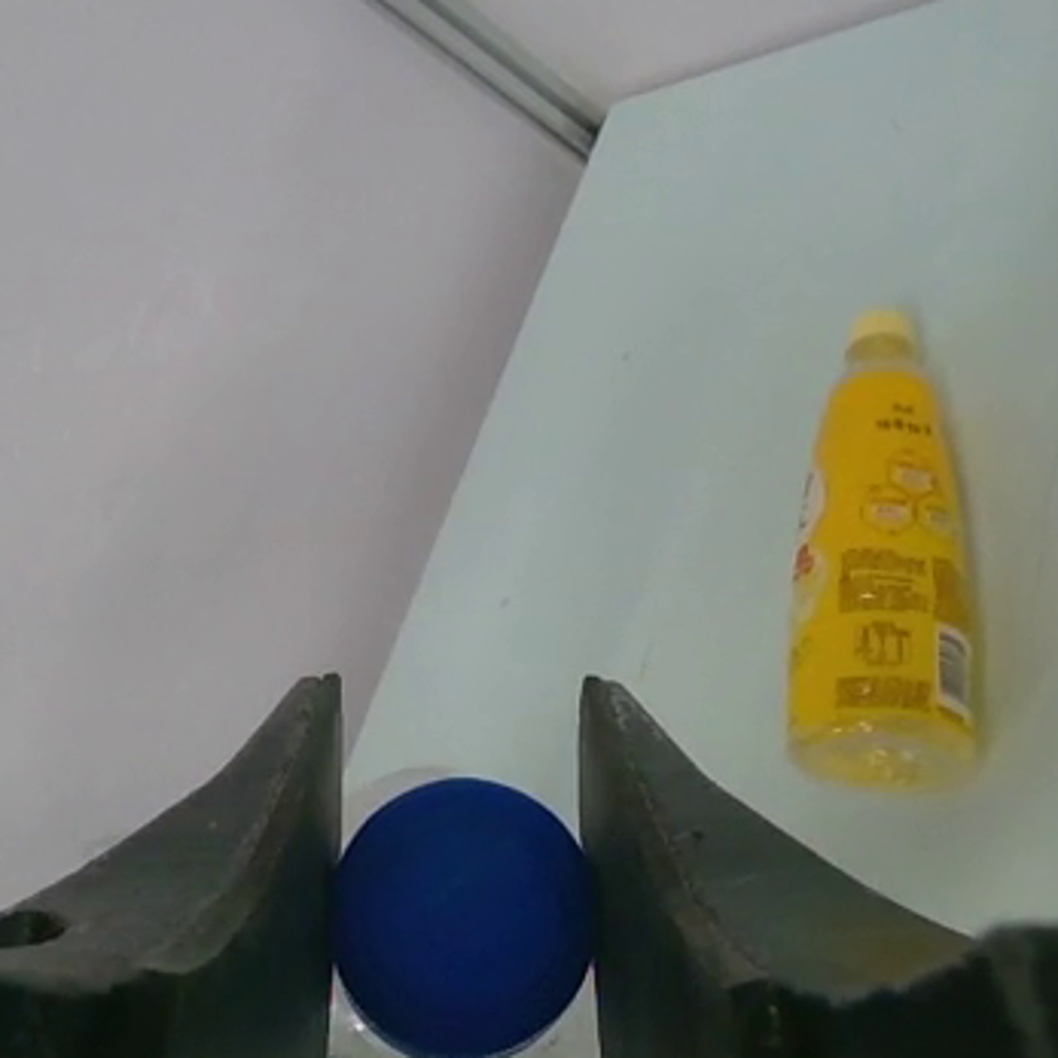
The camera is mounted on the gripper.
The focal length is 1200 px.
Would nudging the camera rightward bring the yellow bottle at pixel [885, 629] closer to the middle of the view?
Yes.
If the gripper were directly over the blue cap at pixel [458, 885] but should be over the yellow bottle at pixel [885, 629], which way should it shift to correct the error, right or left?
Right.
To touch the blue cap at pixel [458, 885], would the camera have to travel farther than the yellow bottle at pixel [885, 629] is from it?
No.
